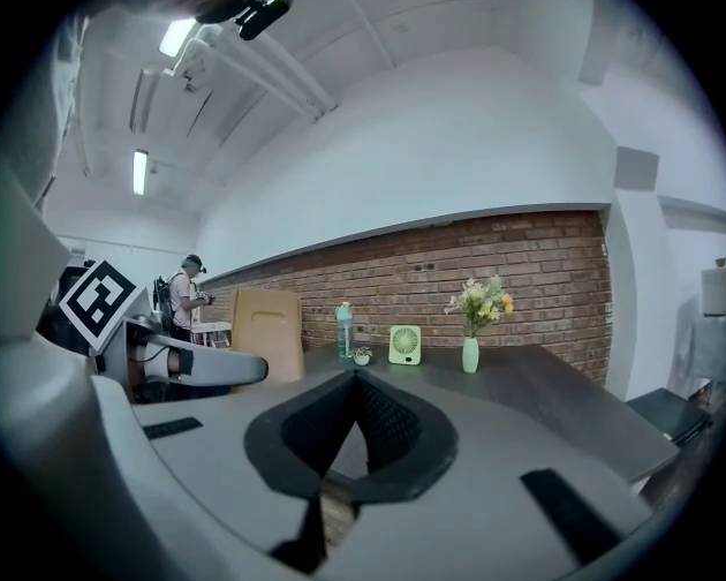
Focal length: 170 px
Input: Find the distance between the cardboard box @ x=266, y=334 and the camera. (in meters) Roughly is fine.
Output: 0.18 m.
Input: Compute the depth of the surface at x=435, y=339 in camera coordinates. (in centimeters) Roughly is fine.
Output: 89 cm.
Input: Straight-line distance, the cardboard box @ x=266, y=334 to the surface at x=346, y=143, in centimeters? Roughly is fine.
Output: 144 cm.
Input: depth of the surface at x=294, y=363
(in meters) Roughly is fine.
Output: 0.18 m.
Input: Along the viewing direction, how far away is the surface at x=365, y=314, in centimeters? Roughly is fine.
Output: 109 cm.
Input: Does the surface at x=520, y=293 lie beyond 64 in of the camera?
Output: No.
